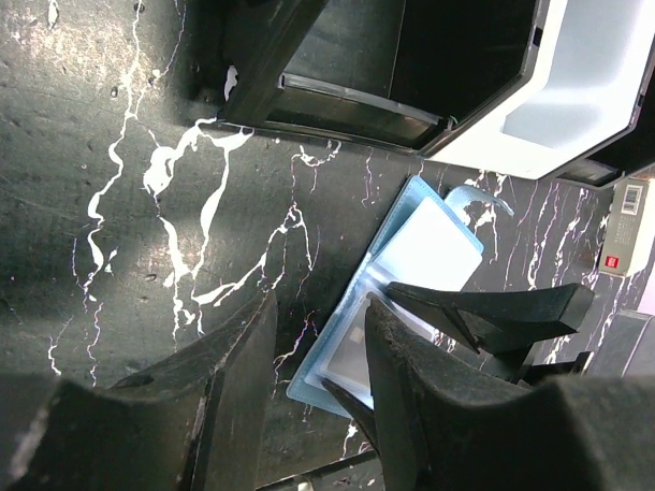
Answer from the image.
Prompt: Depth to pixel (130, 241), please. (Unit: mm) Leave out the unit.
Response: 176

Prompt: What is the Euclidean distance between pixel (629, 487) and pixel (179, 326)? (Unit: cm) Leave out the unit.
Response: 19.4

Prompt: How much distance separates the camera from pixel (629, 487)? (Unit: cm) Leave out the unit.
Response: 2.9

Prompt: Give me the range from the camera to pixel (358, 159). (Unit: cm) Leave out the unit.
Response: 23.9

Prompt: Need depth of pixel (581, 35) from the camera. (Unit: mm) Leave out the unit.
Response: 269

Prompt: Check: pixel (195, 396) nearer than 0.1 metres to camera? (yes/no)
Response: Yes

